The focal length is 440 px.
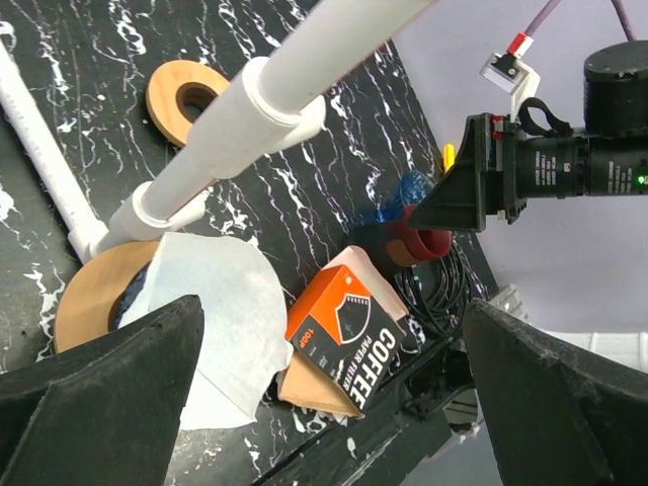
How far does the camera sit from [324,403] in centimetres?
49.2

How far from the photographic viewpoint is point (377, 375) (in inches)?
21.16

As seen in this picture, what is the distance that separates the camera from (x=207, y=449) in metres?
0.443

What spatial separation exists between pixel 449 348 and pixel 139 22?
632mm

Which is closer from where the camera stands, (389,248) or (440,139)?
(389,248)

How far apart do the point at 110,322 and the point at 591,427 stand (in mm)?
291

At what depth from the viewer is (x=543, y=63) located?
2.398ft

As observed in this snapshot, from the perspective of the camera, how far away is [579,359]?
0.086 m

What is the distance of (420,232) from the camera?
0.563m

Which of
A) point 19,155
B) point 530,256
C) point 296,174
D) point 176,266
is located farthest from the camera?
point 530,256

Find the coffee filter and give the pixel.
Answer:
(221, 313)

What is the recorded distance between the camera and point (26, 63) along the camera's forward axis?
1.464 ft

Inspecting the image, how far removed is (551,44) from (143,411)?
0.831 m

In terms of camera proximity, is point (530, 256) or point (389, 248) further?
point (530, 256)

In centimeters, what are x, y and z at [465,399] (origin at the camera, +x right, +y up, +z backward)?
(23.2, -25.6, -70.3)

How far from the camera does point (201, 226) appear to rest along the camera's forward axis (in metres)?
0.511

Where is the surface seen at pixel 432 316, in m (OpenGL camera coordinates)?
(0.173, -0.116, -0.685)

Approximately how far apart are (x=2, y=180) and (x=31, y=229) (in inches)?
1.98
